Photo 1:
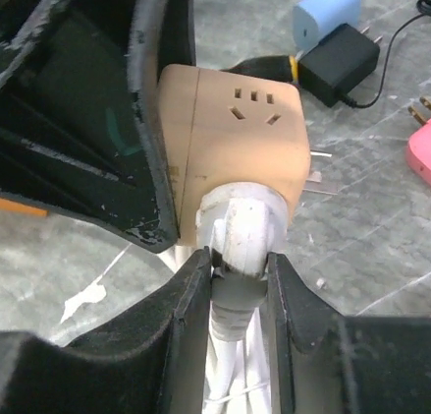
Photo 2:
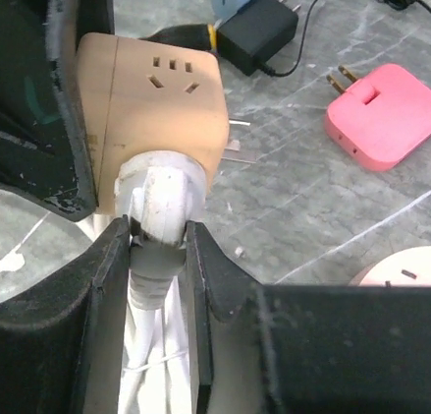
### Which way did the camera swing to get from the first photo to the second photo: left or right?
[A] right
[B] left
A

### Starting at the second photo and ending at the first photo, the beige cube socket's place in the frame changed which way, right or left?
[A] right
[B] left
A

